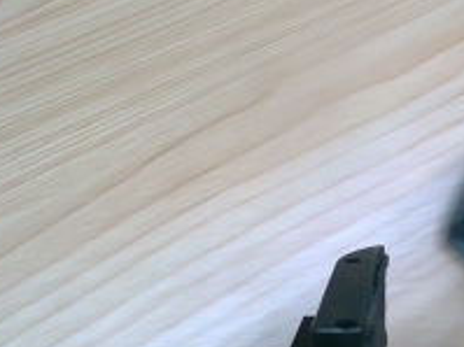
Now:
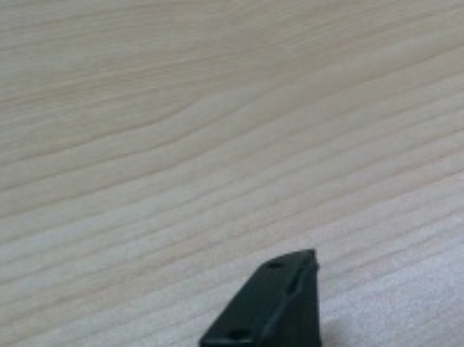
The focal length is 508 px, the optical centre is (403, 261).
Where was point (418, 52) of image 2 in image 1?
[1, 242]
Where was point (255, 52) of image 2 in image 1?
out of view
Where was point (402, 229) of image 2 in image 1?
out of view
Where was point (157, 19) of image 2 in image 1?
out of view
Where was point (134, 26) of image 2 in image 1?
out of view
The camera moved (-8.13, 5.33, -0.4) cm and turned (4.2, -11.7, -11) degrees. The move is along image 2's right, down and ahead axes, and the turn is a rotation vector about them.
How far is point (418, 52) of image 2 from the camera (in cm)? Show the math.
Same point in image 1: (1, 242)
Lens distortion: too large to triangulate
Depth by eye ≈ 15.8 cm
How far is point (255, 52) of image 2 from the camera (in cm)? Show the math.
Same point in image 1: out of view, so can't triangulate
Depth by eye ≈ 15.8 cm
